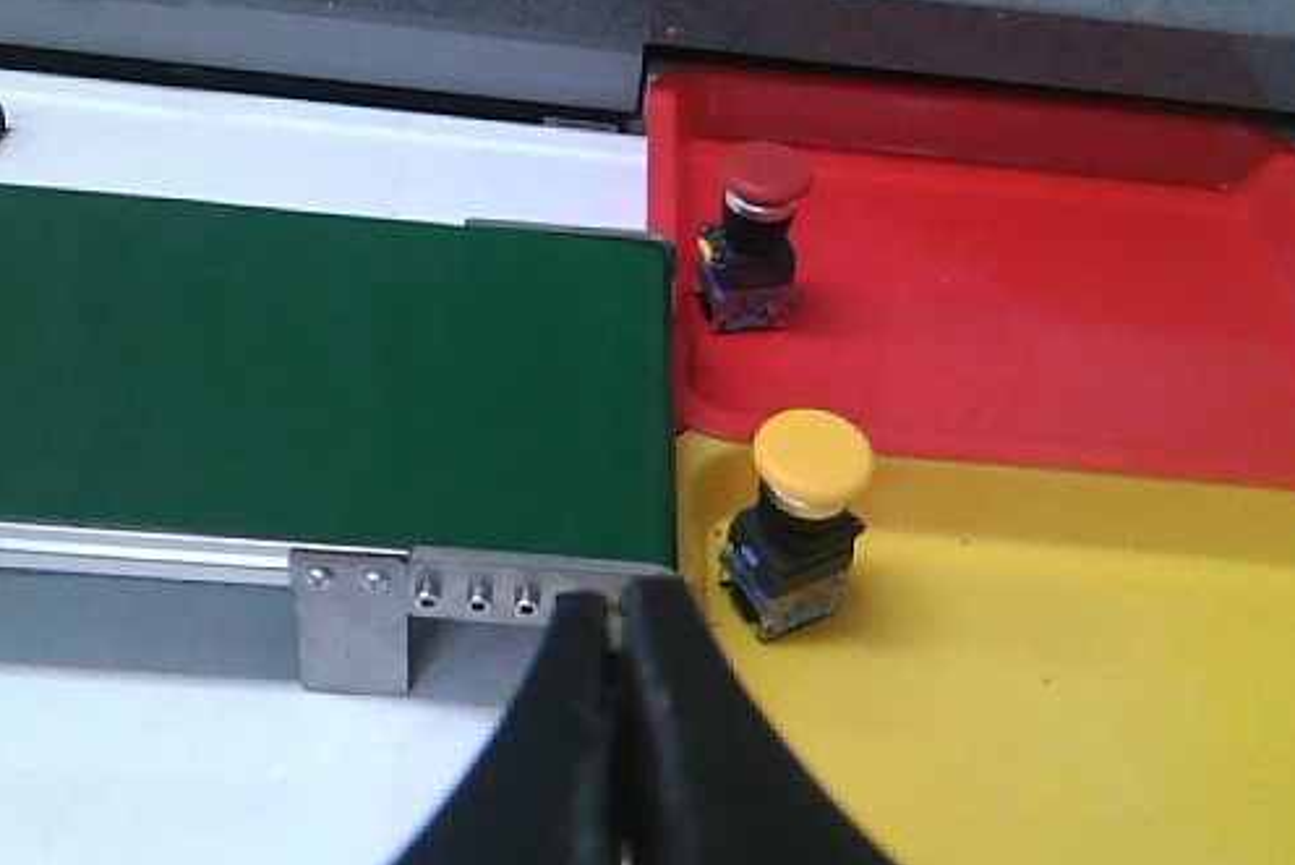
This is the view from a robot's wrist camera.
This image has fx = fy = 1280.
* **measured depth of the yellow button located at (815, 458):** 0.394 m
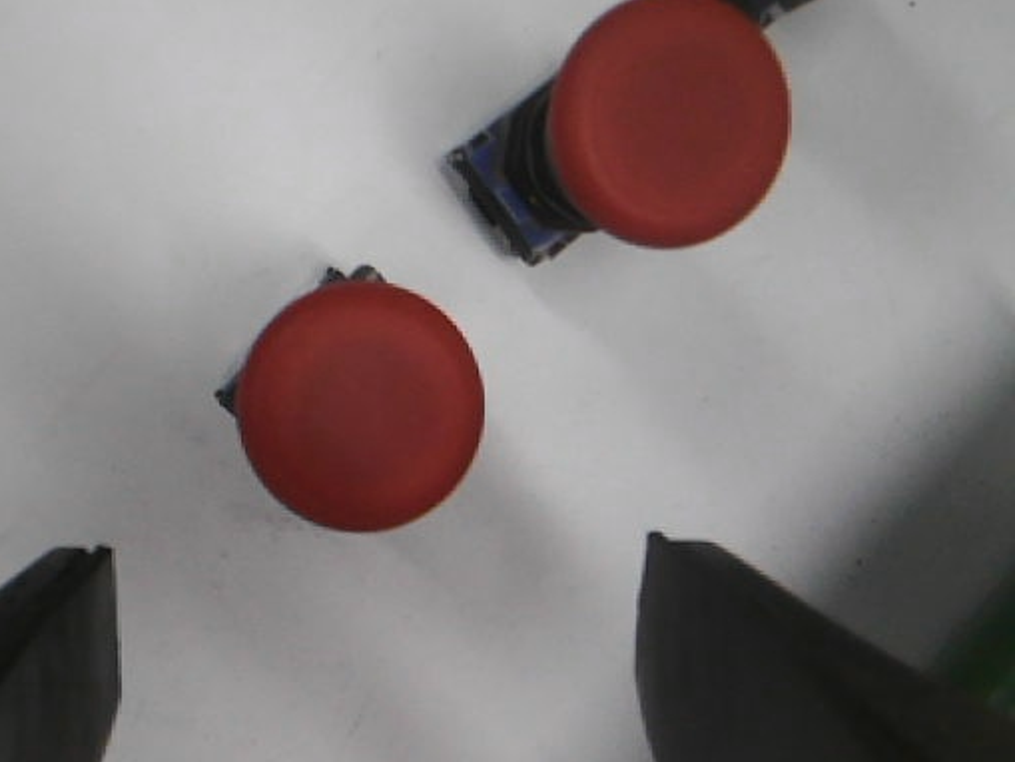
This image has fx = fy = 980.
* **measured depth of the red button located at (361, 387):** 0.147 m
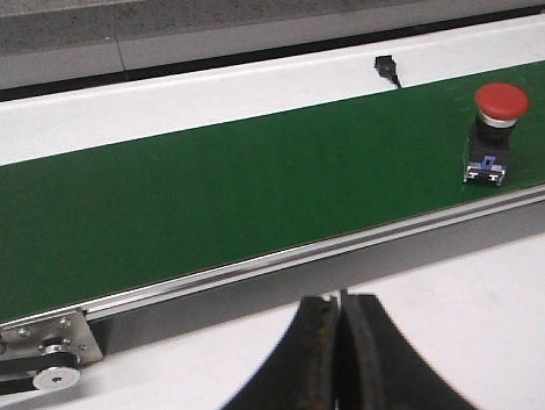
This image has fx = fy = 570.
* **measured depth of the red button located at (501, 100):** 0.425 m
